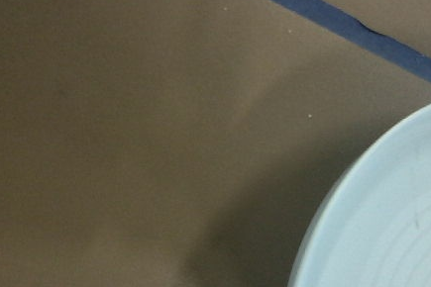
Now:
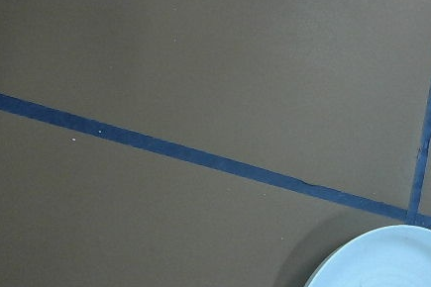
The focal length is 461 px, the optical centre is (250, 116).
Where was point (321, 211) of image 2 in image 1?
[384, 79]
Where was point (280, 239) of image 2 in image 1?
[308, 116]
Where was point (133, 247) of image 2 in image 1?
[20, 81]
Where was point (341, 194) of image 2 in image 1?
[421, 56]
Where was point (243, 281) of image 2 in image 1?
[232, 179]
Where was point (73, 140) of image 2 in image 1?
out of view
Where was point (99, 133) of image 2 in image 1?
out of view
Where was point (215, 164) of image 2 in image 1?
out of view
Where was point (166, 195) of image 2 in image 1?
out of view
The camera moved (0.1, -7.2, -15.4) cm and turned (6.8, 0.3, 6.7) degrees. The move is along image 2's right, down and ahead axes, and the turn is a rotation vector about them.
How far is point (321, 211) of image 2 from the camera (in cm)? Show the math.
In image 1: (384, 79)
Lens distortion: small
With the camera's turn undone = (384, 79) rotated by (-6.8, -0.3, -6.7) degrees = (379, 119)
Parallax in y = 119 − 211 = -92 px
Pixels from centre = 119 − 116 = 3 px
Depth = (focal length × move down − pixels from centre × move ahead) / parallax = (461 × (-7.2) − 3 × (-15.4)) / (-92) = (-3319.2 − (-46.2)) / (-92) = -3273 / (-92) = 35.6 cm
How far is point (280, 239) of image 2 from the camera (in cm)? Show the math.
In image 1: (308, 116)
Lens distortion: small
With the camera's turn undone = (308, 116) rotated by (-6.8, -0.3, -6.7) degrees = (309, 164)
Parallax in y = 164 − 239 = -75 px
Pixels from centre = 164 − 116 = 48 px
Depth = (focal length × move down − pixels from centre × move ahead) / parallax = (461 × (-7.2) − 48 × (-15.4)) / (-75) = (-3319.2 − (-739.2)) / (-75) = -2580 / (-75) = 34.4 cm
